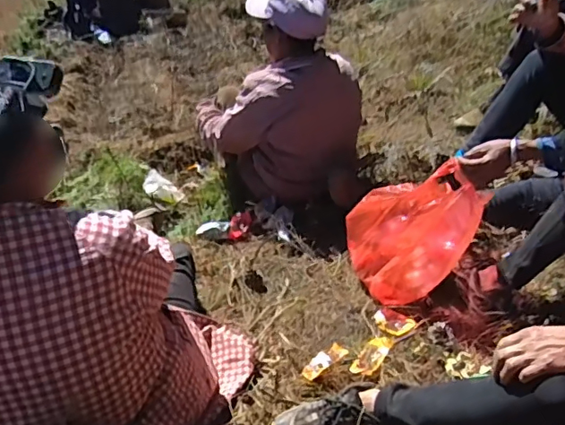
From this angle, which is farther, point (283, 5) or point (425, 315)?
point (283, 5)

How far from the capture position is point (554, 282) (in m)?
1.246

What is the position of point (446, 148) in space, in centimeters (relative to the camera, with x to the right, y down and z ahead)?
(63.0, -24.6, 202.1)

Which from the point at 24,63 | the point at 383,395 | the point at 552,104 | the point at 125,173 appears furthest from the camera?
the point at 125,173

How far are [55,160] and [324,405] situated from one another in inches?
24.37

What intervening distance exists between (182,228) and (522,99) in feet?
3.744

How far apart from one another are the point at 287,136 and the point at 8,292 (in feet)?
3.290

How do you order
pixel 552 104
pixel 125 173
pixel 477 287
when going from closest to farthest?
pixel 477 287 < pixel 552 104 < pixel 125 173

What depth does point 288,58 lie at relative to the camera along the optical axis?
5.171 ft

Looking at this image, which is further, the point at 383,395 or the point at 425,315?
the point at 425,315

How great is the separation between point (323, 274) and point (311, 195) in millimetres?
263

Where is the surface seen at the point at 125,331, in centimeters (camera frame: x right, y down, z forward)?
(-22.8, 17.4, 79.6)

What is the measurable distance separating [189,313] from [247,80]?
0.762 m

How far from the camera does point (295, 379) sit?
114.5 centimetres

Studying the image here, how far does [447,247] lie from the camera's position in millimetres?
1331

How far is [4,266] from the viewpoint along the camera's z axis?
2.338ft

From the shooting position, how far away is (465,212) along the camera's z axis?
4.528 ft

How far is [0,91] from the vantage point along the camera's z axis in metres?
0.734

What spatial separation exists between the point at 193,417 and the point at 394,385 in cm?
37.2

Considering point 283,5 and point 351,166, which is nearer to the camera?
point 283,5

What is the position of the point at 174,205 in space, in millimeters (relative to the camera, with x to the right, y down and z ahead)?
(-381, -24, 1914)

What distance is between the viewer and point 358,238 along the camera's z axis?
1.416 meters

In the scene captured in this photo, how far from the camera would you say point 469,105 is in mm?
2403
